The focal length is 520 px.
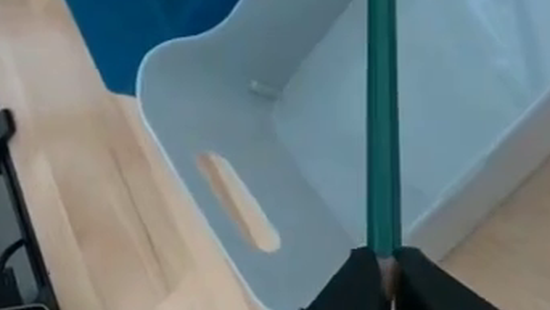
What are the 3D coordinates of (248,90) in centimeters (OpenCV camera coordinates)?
(-1.2, -3.2, 26.6)

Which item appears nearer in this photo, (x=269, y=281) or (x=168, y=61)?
(x=269, y=281)

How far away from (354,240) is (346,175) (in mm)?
31

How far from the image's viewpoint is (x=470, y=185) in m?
0.14

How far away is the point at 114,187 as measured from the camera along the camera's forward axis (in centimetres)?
36.6

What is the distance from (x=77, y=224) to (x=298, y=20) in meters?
0.23

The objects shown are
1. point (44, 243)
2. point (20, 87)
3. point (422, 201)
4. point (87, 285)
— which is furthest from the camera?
point (20, 87)

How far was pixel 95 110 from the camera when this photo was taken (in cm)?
39.2

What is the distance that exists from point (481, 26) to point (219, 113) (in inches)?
4.88

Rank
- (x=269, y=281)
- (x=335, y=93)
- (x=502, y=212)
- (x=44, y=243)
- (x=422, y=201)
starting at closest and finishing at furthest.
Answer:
(x=269, y=281), (x=502, y=212), (x=422, y=201), (x=335, y=93), (x=44, y=243)

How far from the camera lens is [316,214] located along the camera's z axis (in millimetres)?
238

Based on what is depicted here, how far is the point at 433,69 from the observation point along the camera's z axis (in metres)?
0.23

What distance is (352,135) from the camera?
0.25 metres

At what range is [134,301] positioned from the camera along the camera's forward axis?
0.34 metres

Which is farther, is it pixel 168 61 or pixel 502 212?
pixel 168 61

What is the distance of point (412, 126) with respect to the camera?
23.0 cm

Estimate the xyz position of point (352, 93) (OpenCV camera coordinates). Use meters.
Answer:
(0.038, -0.030, 0.252)

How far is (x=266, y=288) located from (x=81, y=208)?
0.832 feet

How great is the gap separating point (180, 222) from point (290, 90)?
10.8cm

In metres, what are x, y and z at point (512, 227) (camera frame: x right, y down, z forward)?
(0.095, 0.029, 0.197)

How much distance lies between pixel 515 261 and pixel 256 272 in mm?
102

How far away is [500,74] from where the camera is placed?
20.7 cm

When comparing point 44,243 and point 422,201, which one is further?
point 44,243
